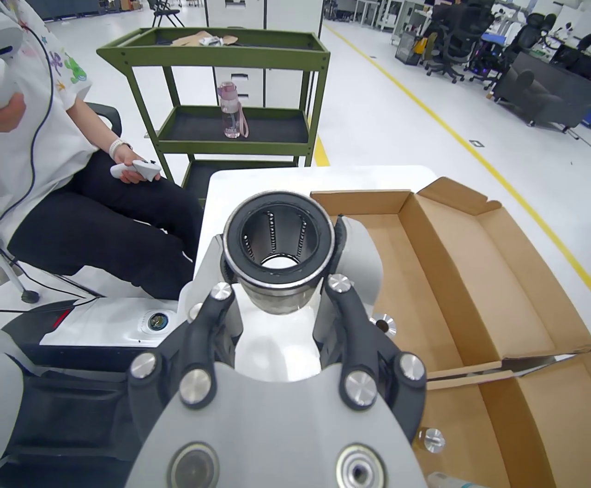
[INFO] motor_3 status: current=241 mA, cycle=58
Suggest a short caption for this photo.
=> Robot gripper holding a metal cylinder
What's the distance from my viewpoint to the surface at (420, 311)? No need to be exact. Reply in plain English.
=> I'd estimate 357 mm.
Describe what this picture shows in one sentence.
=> A gripper holds a hollow round metal part above a white table beside open cardboard boxes, with a seated person and a green cart nearby in a large workspace.
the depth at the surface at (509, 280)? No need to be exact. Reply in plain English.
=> It's roughly 384 mm from the lens.
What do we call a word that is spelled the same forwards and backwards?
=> A word that reads the same in both directions is called a palindrome.
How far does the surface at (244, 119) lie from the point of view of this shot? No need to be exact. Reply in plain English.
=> About 971 mm from the camera.
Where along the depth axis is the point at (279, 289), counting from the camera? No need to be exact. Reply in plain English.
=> Estimated at 101 mm.
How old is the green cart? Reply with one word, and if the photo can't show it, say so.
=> Unknown
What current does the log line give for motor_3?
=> The log line gives a current of 241 mA.
